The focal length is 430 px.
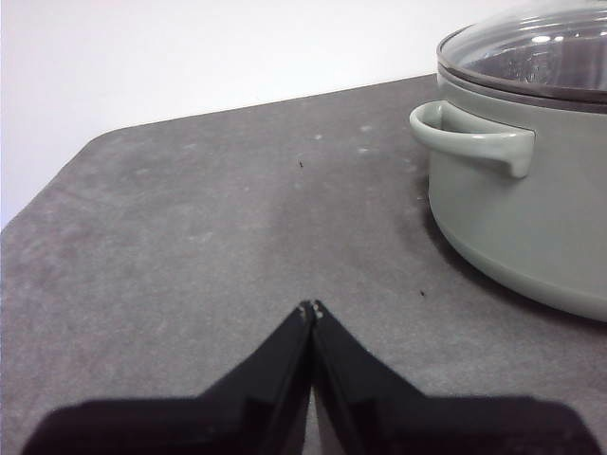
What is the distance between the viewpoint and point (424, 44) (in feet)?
2.44

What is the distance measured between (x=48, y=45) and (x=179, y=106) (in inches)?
8.17

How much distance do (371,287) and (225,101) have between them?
547 millimetres

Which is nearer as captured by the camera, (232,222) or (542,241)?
(542,241)

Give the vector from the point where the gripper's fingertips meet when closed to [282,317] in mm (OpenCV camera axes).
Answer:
(-20, 36, 172)

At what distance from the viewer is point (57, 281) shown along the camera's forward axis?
0.39 metres

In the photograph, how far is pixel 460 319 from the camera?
277mm

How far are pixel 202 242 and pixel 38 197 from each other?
29.6 centimetres

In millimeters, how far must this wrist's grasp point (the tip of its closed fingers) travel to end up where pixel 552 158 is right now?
151

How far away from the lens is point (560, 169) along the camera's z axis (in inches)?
8.18

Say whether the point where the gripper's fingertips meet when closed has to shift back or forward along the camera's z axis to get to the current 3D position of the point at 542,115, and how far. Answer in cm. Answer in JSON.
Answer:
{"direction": "forward", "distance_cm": 7.0}

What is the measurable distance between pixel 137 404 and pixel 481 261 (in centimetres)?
25.8

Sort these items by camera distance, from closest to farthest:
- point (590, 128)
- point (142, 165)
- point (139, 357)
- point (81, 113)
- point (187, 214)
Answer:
1. point (590, 128)
2. point (139, 357)
3. point (187, 214)
4. point (142, 165)
5. point (81, 113)

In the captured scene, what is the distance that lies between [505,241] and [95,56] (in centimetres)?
68.5

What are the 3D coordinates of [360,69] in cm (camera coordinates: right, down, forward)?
(8.9, -27.9, 76.1)

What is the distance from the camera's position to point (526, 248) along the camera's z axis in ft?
0.80

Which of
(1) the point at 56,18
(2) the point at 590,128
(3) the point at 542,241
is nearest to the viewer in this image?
(2) the point at 590,128

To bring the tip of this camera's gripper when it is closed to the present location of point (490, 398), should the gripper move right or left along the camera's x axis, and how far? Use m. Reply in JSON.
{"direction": "right", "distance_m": 0.024}

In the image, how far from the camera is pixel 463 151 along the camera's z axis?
0.22 metres

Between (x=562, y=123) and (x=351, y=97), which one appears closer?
(x=562, y=123)

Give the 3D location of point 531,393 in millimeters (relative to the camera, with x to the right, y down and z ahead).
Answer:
(116, 88, 228)

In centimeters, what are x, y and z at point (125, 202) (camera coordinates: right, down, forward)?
(-21.5, -3.0, 50.2)

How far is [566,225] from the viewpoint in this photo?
21.9cm

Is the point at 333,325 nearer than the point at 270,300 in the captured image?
Yes

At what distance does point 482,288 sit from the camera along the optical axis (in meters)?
0.30

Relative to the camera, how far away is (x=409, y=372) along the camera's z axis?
0.25 m

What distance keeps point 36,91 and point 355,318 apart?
2.224 feet
